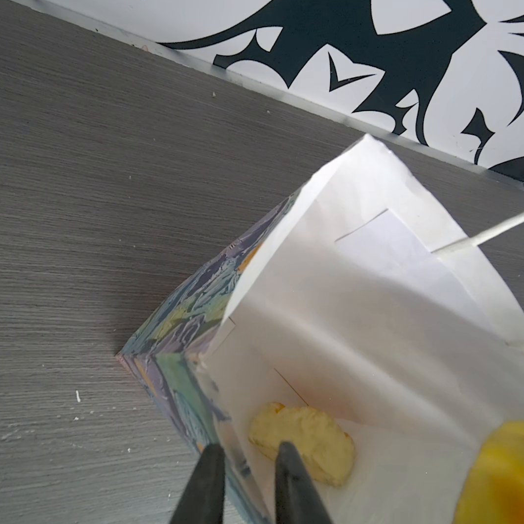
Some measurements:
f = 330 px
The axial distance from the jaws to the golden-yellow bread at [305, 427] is 11.9cm.
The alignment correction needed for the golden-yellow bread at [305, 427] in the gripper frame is 5.2cm right and 12.3cm down.
